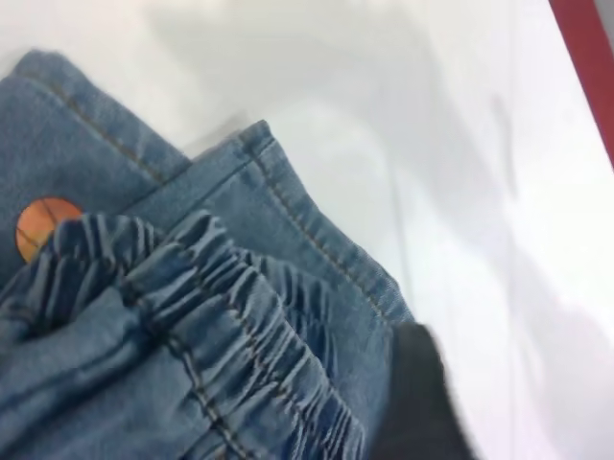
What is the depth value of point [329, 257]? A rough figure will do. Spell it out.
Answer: Thirty-two centimetres.
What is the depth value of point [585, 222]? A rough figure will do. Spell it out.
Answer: Fifty-two centimetres.
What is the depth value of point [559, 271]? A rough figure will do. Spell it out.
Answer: Forty-eight centimetres.
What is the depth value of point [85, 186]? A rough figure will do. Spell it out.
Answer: Twenty-four centimetres.
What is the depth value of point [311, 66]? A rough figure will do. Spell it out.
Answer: Thirty-three centimetres.
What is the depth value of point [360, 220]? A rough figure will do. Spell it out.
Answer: Thirty-four centimetres.
